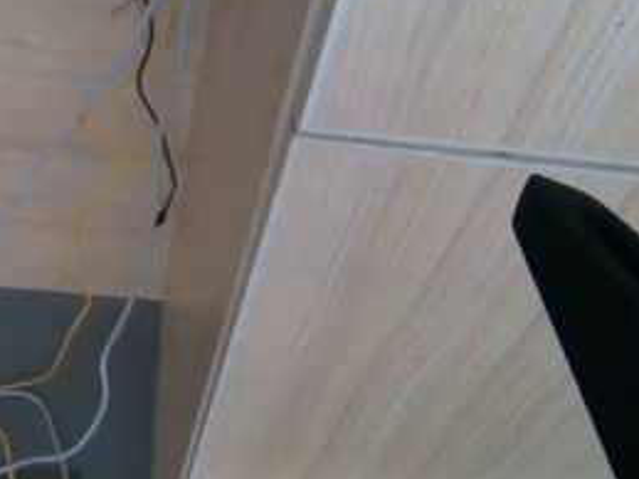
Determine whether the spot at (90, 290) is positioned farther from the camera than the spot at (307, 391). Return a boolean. true
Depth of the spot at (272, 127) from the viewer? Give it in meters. 0.410m
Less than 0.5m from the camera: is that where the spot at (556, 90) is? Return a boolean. true
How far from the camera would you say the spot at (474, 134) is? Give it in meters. 0.380m
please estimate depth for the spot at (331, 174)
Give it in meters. 0.385m
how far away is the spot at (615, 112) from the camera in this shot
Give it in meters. 0.383m
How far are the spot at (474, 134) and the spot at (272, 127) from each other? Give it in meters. 0.095m
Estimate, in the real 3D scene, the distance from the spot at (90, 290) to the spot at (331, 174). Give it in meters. 0.900m
